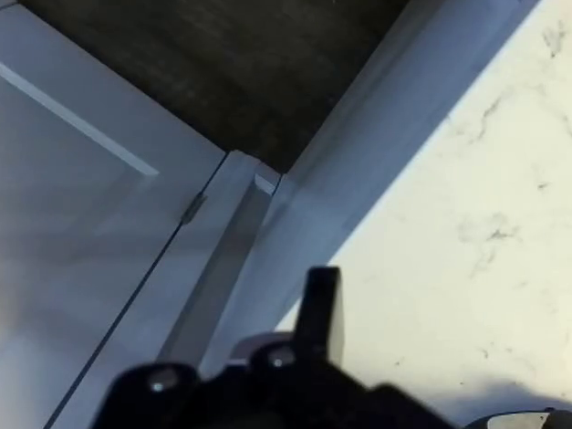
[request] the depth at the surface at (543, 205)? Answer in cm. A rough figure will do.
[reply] About 40 cm from the camera.
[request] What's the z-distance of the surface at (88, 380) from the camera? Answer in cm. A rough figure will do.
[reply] Roughly 83 cm from the viewpoint.
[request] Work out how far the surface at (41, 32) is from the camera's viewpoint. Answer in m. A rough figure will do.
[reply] I'd estimate 1.41 m.
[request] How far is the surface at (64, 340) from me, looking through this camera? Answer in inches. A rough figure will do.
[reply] Approximately 34 in.
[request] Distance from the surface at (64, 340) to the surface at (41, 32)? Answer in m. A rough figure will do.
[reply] I get 0.77 m.
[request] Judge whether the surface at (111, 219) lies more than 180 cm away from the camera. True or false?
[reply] False.
